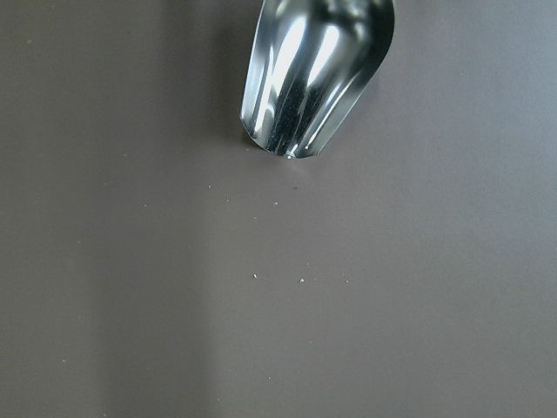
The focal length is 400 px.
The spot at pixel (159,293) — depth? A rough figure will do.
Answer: Approx. 33 centimetres
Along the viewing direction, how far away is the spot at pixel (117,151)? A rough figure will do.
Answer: Approx. 33 centimetres
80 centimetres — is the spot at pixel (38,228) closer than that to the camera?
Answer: Yes
